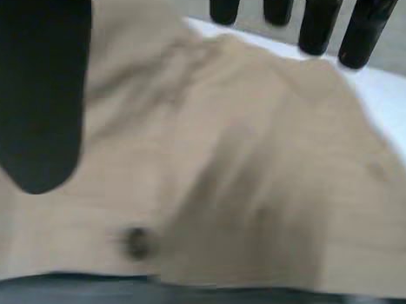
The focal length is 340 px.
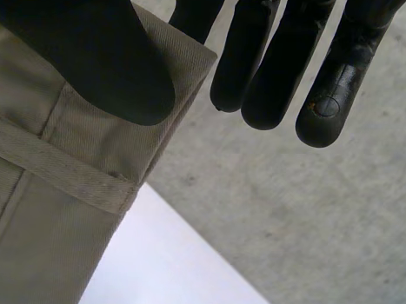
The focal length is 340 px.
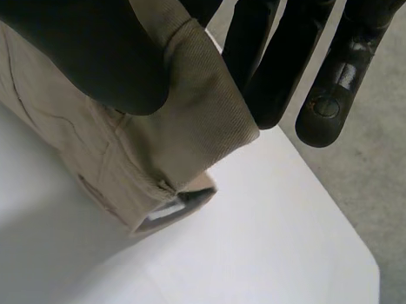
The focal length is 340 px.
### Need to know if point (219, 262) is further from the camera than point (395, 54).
no

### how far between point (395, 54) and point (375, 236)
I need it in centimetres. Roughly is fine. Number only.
40

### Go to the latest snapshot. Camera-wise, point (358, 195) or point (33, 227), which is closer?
point (33, 227)

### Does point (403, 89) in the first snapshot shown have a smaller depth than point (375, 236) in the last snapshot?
yes

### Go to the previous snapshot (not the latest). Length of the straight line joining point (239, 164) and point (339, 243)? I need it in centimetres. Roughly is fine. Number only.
26

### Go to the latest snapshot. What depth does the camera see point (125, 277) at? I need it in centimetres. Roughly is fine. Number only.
31

